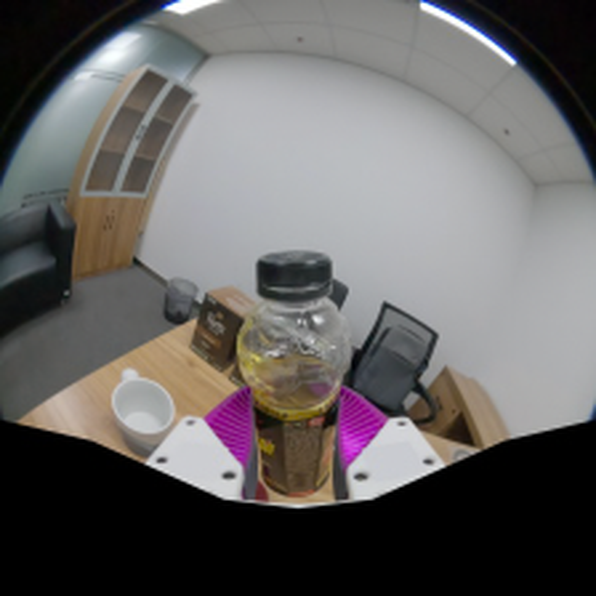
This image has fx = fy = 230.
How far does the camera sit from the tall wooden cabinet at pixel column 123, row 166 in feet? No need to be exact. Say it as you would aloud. four feet
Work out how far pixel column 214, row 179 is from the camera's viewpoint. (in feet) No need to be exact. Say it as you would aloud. five feet
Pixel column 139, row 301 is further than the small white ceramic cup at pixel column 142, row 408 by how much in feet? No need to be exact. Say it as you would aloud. five feet
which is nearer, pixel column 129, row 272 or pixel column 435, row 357 pixel column 435, row 357
